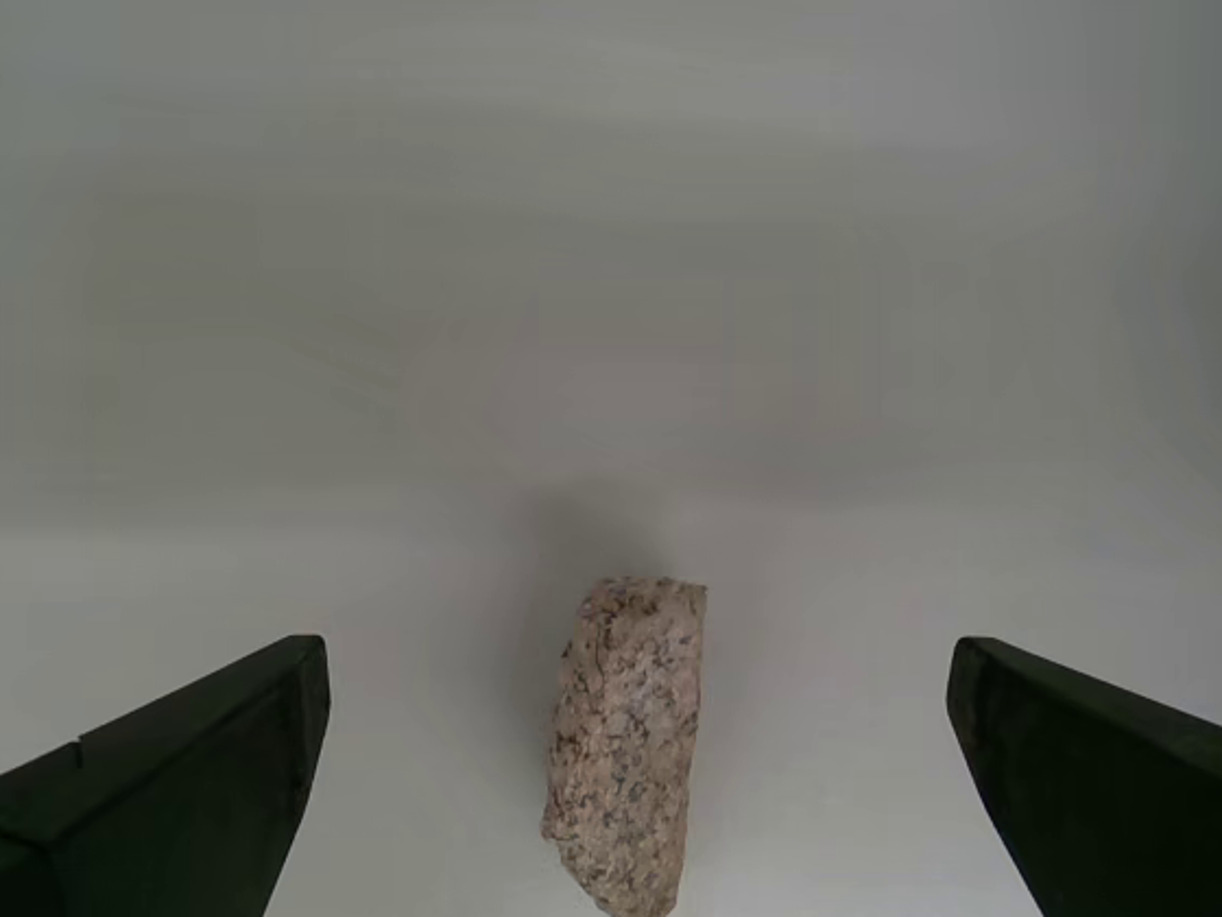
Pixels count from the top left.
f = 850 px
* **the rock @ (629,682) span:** 6.0 cm
